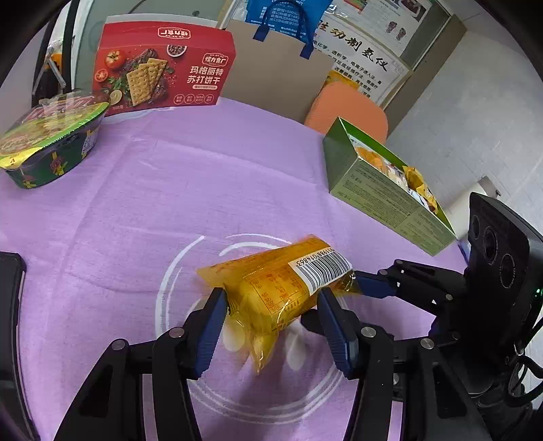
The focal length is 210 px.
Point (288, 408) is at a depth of 4.1 inches.
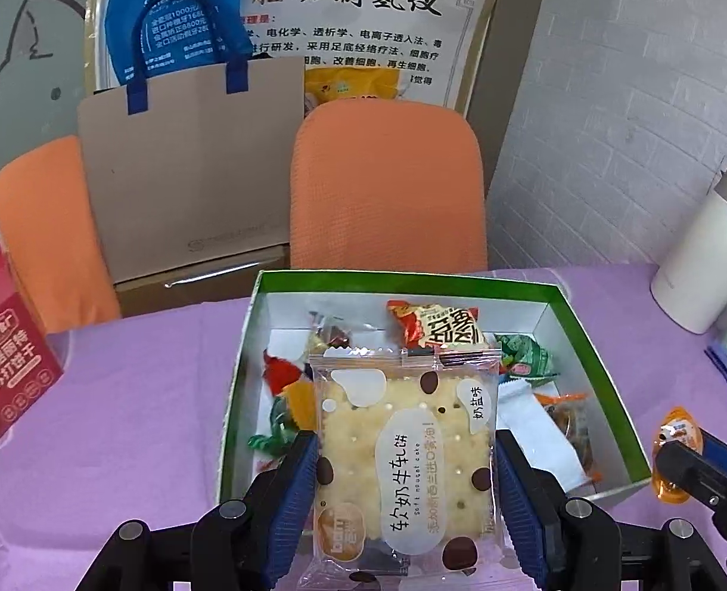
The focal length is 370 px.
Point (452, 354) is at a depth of 4.9 inches.
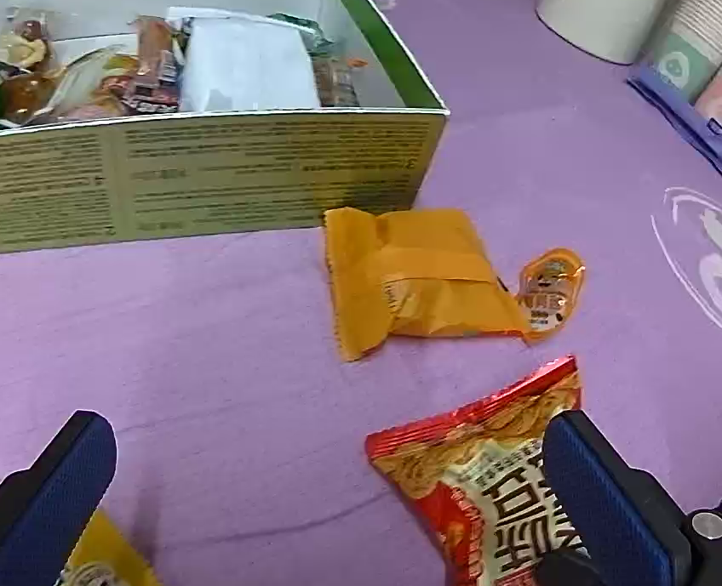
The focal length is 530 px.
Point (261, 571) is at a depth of 6.2 inches.
